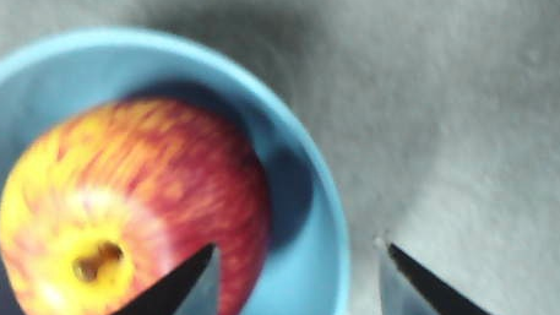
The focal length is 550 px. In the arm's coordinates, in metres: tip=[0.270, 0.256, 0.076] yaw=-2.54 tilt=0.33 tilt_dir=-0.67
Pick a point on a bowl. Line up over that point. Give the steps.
Bowl: pixel (325, 213)
Where the gripper would land: (315, 224)
Gap right in the picture: about 0.003 m
Gap up in the picture: about 0.005 m
Picture right, in the arm's axes = (cos(yaw), sin(yaw)) = (cos(-2.54), sin(-2.54)) = (-0.824, -0.566)
Picture up, in the arm's axes = (-sin(yaw), cos(yaw)) = (0.566, -0.824)
Move = gap right * picture right + gap up * picture up = 0.003 * (-0.824, -0.566) + 0.005 * (0.566, -0.824) = (0.000, -0.006) m
Goal = tip + move = (0.270, 0.256) + (0.000, -0.006) = (0.270, 0.250) m
Distance to move = sqrt(0.000^2 + (-0.006)^2) = 0.006 m
Lined up before moving (within 0.02 m)? 0.006 < 0.02, so yes
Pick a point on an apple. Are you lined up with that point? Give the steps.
Apple: pixel (136, 218)
Where the gripper would land: (315, 224)
Gap right in the picture: about -0.043 m
Gap up in the picture: about 0.008 m
Picture right, in the arm's axes = (cos(yaw), sin(yaw)) = (cos(-2.54), sin(-2.54)) = (-0.824, -0.566)
Picture up, in the arm's axes = (-sin(yaw), cos(yaw)) = (0.566, -0.824)
Move = gap right * picture right + gap up * picture up = -0.043 * (-0.824, -0.566) + 0.008 * (0.566, -0.824) = (0.040, 0.018) m
Goal = tip + move = (0.270, 0.256) + (0.040, 0.018) = (0.310, 0.274) m
Distance to move = sqrt(0.040^2 + 0.018^2) = 0.044 m
Lined up (within 0.02 m)? 0.044 >= 0.02, so no
